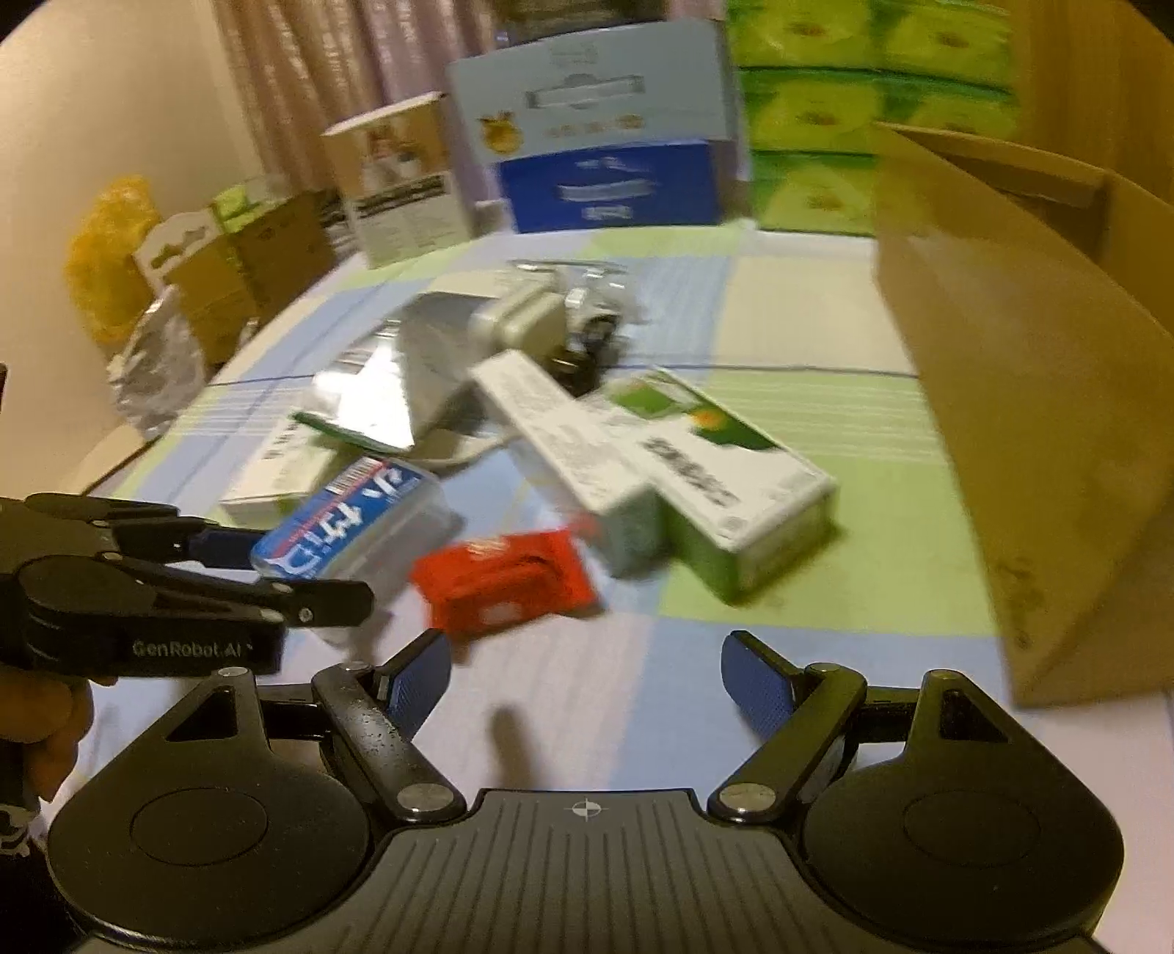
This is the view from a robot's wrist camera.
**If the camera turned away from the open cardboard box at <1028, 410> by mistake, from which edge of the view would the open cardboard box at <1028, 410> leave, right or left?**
right

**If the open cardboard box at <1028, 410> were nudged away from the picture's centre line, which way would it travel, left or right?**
right

